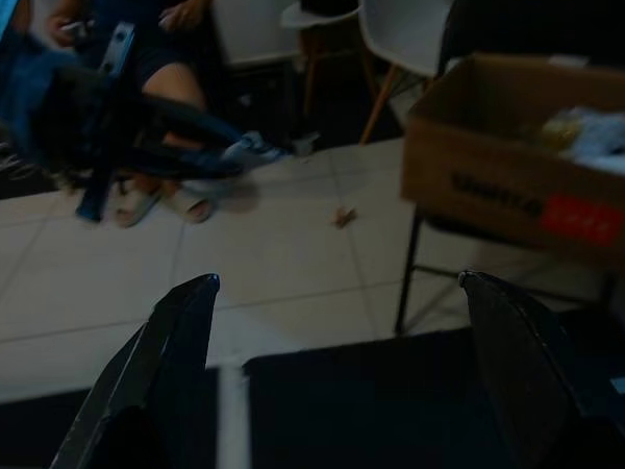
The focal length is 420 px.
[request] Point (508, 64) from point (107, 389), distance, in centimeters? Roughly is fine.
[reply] About 86 cm.
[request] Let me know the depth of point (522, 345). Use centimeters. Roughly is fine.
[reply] That's 8 cm.
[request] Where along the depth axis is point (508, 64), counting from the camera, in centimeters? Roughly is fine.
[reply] 76 cm from the camera.
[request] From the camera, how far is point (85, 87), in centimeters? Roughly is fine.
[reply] Approximately 21 cm.
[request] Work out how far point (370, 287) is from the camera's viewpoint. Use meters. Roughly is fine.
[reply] Somewhere near 1.06 m.
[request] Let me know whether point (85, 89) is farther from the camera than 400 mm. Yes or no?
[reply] No
